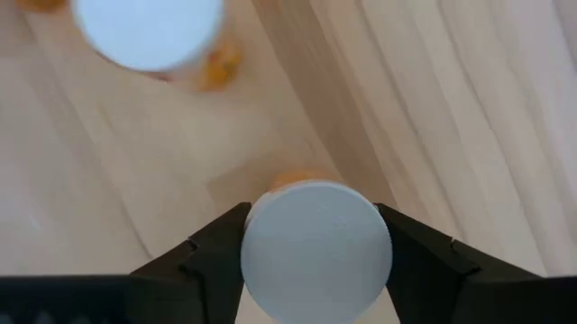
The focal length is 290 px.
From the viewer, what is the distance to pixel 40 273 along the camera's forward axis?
0.182 m

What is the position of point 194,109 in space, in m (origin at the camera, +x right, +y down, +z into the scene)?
(-0.056, -0.033, 0.176)

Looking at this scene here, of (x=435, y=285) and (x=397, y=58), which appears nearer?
(x=435, y=285)

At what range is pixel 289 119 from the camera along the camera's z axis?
17.8cm

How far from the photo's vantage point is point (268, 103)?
17.7cm

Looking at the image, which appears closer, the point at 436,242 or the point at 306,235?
the point at 436,242

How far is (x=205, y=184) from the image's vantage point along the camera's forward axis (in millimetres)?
180

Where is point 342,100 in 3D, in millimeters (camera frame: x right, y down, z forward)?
(34, -38, 177)

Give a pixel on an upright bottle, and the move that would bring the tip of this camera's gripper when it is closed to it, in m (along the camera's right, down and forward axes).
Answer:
(315, 250), offset (-0.001, 0.011, -0.013)

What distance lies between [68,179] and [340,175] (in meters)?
0.169

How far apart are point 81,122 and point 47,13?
0.065 meters

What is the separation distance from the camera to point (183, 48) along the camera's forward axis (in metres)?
0.097

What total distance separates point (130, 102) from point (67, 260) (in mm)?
109

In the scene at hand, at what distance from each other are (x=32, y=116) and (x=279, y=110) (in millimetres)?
149

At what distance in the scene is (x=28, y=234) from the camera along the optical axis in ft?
0.590

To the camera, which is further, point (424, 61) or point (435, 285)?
point (424, 61)

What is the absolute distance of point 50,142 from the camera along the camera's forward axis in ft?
0.575

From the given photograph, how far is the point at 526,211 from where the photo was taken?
18.8 centimetres
